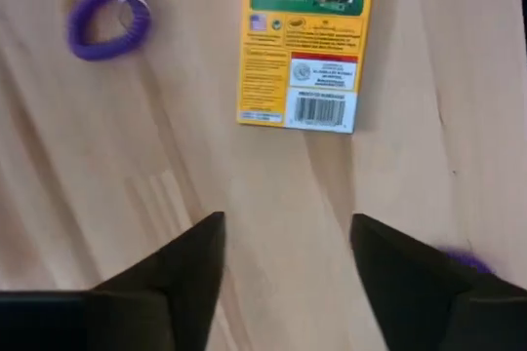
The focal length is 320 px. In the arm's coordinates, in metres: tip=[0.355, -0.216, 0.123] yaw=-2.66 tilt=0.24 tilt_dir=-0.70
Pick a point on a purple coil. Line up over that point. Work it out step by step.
Purple coil: at (95, 52)
Spot straight below the gripper: (291, 187)
Gap right in the picture ≈ -0.123 m
Gap up in the picture ≈ 0.088 m
Picture right, in the arm's axes = (cos(yaw), sin(yaw)) = (cos(-2.66), sin(-2.66)) = (-0.886, -0.463)
Picture up, in the arm's axes = (-sin(yaw), cos(yaw)) = (0.463, -0.886)
Move = gap right × picture right + gap up × picture up = -0.123 × (-0.886, -0.463) + 0.088 × (0.463, -0.886) = (0.150, -0.021) m
Target = tip + move = (0.355, -0.216) + (0.150, -0.021) = (0.505, -0.237) m
Distance to move = √(0.150² + (-0.021)²) = 0.151 m
Lined up already (within 0.02 m)? 0.151 ≥ 0.02, so no
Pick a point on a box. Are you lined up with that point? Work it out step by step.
Box: at (303, 34)
Spot straight below the gripper: (291, 187)
Gap right in the picture ≈ 0.007 m
Gap up in the picture ≈ 0.092 m
Picture right, in the arm's axes = (cos(yaw), sin(yaw)) = (cos(-2.66), sin(-2.66)) = (-0.886, -0.463)
Picture up, in the arm's axes = (-sin(yaw), cos(yaw)) = (0.463, -0.886)
Move = gap right × picture right + gap up × picture up = 0.007 × (-0.886, -0.463) + 0.092 × (0.463, -0.886) = (0.036, -0.085) m
Target = tip + move = (0.355, -0.216) + (0.036, -0.085) = (0.391, -0.301) m
Distance to move = √(0.036² + (-0.085)²) = 0.092 m
Lined up (within 0.02 m)? 0.092 ≥ 0.02, so no
